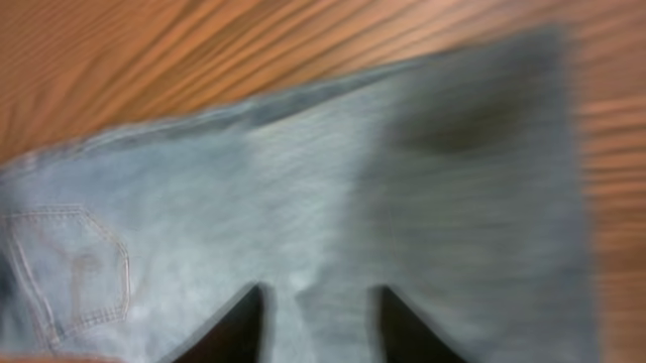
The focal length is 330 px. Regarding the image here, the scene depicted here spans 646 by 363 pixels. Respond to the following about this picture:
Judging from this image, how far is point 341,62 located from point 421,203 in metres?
0.090

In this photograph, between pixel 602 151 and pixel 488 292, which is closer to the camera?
pixel 602 151

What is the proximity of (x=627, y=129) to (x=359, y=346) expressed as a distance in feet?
0.649

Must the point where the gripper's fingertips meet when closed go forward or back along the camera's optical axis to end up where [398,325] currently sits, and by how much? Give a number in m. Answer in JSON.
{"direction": "back", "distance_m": 0.021}

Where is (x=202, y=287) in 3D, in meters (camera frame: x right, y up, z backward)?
(-0.098, -0.090, -0.272)

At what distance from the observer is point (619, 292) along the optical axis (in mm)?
161

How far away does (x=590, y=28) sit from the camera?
0.136 metres

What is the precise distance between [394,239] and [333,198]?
0.044 meters

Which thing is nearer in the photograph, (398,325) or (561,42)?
(398,325)

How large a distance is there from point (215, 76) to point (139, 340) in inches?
10.49

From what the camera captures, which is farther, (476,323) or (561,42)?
(476,323)

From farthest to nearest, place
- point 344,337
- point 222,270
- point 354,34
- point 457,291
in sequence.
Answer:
point 222,270, point 344,337, point 457,291, point 354,34

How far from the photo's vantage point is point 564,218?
0.526ft

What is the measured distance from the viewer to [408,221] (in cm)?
19.1

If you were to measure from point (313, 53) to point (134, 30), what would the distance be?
134 millimetres

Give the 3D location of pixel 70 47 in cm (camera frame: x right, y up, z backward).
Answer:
(-19.2, 10.2, -24.9)

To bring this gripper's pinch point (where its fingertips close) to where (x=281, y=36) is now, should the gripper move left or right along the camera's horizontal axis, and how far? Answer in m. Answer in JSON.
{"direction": "left", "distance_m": 0.022}

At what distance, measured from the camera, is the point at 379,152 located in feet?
0.606

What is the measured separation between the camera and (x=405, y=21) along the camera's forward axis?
16.0 centimetres

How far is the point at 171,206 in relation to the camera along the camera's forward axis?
0.851ft

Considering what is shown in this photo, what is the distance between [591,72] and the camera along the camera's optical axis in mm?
140

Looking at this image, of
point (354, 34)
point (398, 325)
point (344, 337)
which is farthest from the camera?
point (344, 337)

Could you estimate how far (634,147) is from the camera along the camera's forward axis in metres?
0.142

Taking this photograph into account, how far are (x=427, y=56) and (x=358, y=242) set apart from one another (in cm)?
11.4

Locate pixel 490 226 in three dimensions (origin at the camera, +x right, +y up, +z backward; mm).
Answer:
(91, -25, -175)

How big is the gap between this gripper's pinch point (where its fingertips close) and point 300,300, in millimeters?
155

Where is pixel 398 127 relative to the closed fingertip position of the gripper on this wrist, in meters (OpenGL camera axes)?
(0.042, 0.063, -0.082)
